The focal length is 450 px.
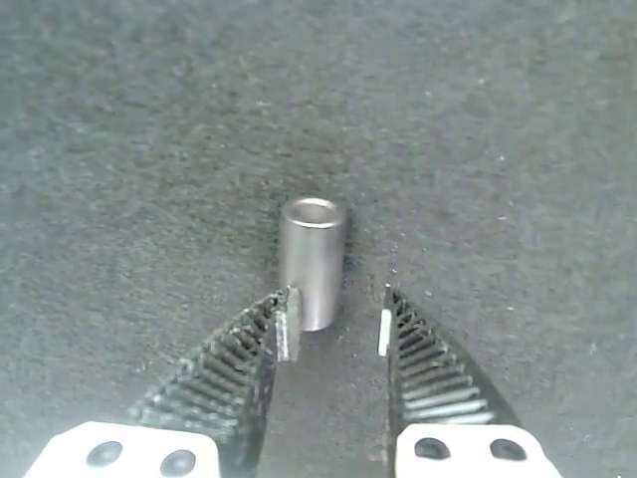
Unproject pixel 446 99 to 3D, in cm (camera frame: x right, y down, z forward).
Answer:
(3.3, -3.3, 11.4)

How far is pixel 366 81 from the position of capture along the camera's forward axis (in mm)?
112

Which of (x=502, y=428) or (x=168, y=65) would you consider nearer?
(x=502, y=428)

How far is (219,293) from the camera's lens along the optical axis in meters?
0.144

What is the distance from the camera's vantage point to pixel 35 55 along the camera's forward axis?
0.369ft

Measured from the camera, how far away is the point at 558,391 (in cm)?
15.9

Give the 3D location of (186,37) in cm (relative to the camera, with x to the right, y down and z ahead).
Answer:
(-3.1, -4.7, 10.9)

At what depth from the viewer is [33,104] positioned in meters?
0.118

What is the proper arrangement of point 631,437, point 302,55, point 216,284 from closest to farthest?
point 302,55 < point 216,284 < point 631,437

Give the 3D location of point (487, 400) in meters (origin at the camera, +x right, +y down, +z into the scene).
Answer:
(0.033, 0.032, 0.087)

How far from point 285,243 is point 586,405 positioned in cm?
12.6

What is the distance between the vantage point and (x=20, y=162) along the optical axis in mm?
126

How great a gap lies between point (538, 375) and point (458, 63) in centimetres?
10.9

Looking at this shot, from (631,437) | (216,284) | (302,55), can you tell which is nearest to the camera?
(302,55)

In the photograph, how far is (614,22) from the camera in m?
0.104

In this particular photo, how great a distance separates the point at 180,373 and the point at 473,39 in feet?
0.330

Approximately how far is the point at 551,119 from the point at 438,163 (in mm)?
29

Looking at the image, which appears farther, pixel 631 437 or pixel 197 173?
pixel 631 437

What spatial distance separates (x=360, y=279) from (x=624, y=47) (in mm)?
89

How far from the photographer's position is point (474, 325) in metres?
0.146

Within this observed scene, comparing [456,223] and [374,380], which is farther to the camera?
[374,380]

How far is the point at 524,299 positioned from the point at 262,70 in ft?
0.338

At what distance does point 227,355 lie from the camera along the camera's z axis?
103 mm
